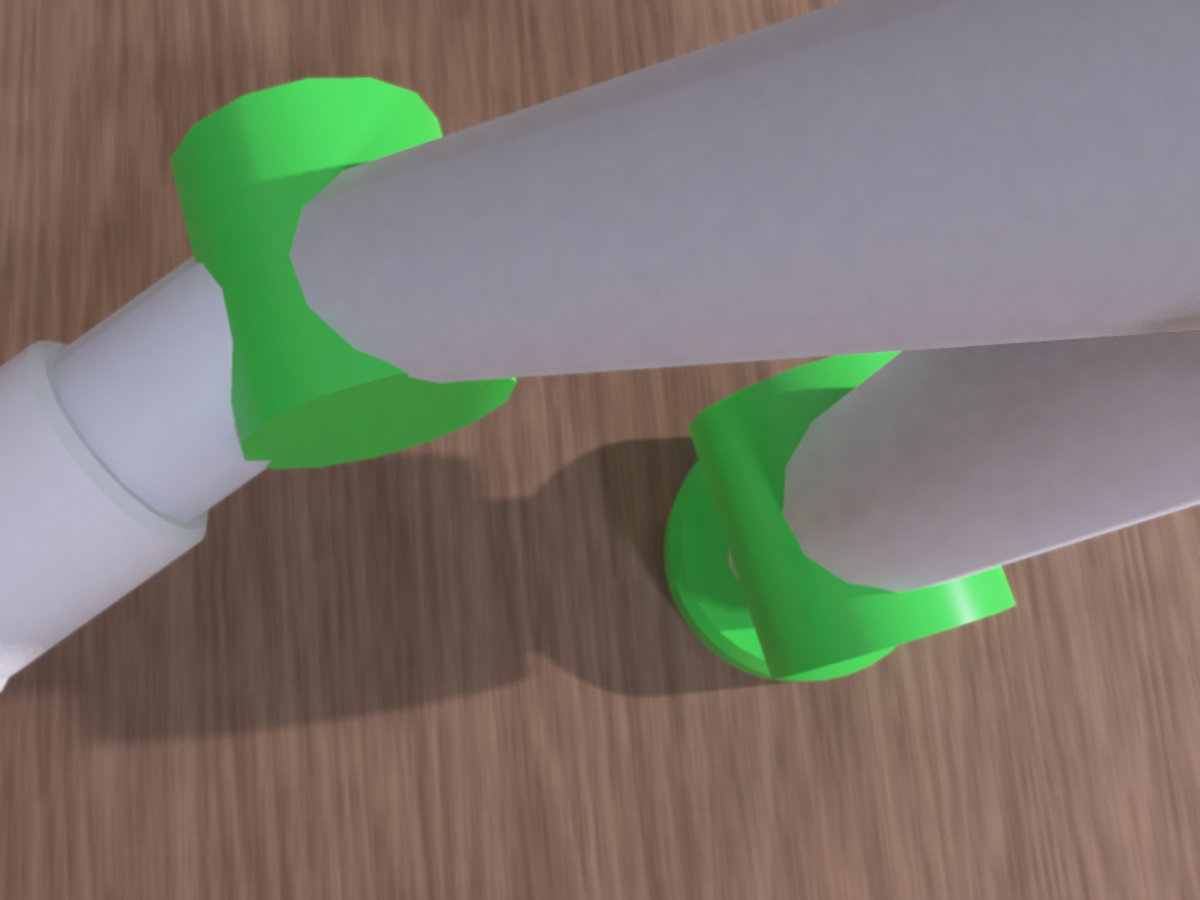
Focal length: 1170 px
Input: Give me the depth of the surface at (885, 335). In centimetres, please.
Output: ~17.5 centimetres
Input: Need to know if the surface at (174, 251) is further from the camera than the surface at (1004, 357).
Output: yes
Input: Looking at this photo, what's the depth of the surface at (105, 791)? In centimetres, please.
Output: ~42.2 centimetres
Input: The surface at (771, 403) is how far from the camera? In centimetres, please.
Output: ~31.9 centimetres
Input: Calculate the distance from the surface at (1004, 357) to the surface at (105, 791). In centimetres, please.
Output: ~35.9 centimetres
Input: Find the distance between the surface at (291, 10) and the camera. In centimetres, please.
Output: ~48.7 centimetres
